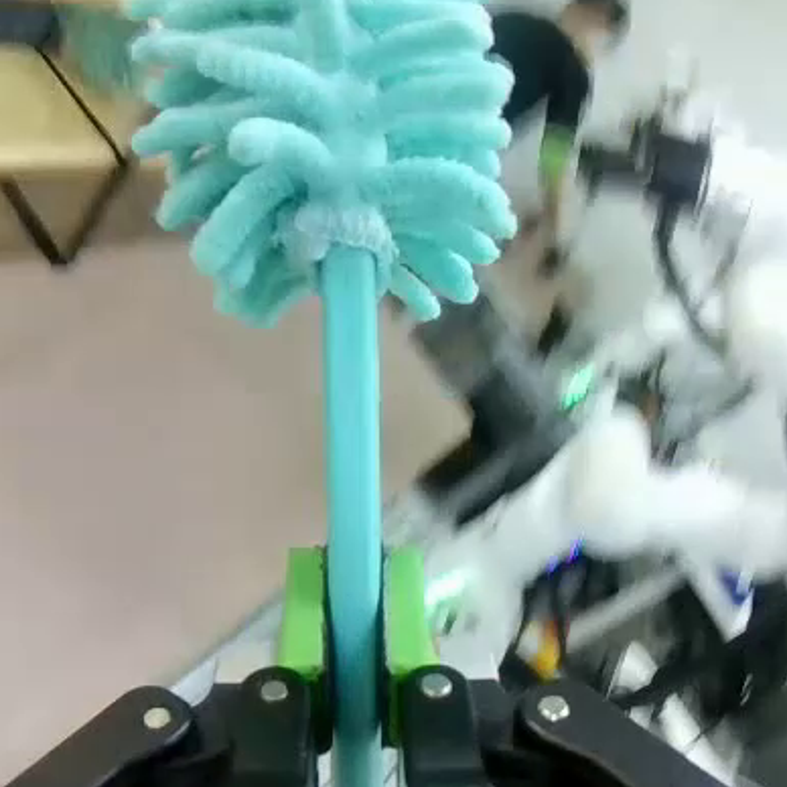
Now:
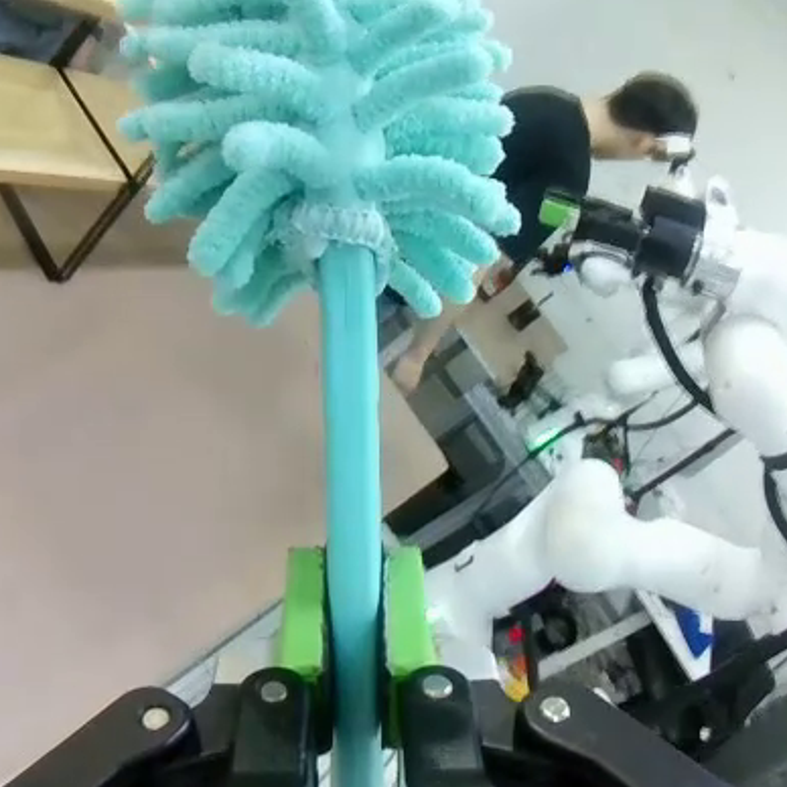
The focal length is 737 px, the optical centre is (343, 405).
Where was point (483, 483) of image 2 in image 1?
[513, 437]
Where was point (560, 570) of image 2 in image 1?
[585, 533]
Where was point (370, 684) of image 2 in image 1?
moved
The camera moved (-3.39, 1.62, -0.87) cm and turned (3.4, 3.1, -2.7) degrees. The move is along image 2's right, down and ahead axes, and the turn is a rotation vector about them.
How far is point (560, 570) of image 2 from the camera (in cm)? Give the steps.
Match in image 1: (585, 533)
Lens distortion: too large to triangulate
Depth ≈ 92.2 cm
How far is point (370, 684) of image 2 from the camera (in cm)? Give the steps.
Match in image 1: it moved, so can't triangulate
Depth ≈ 13.1 cm
